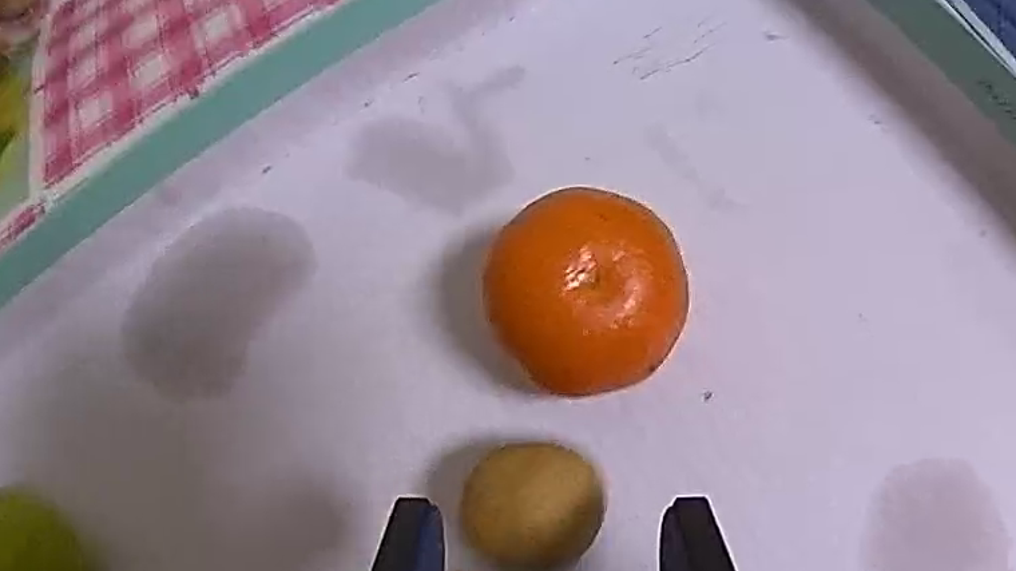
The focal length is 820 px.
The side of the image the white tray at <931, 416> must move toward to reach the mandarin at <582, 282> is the left.
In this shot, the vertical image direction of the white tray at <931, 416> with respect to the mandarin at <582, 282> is down.
